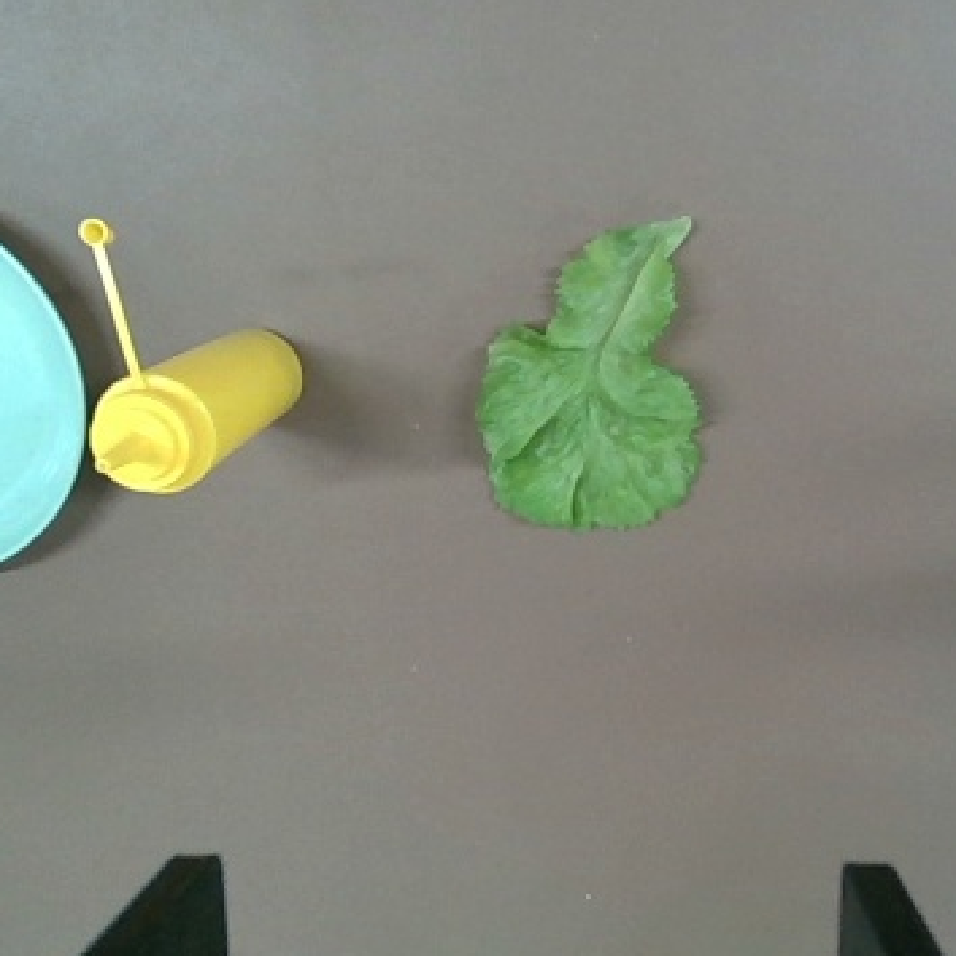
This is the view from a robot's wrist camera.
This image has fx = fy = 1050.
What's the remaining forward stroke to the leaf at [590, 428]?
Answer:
15.1 in.
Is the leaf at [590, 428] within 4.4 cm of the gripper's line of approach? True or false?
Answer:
False.
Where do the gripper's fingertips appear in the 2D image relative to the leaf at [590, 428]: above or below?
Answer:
Below.
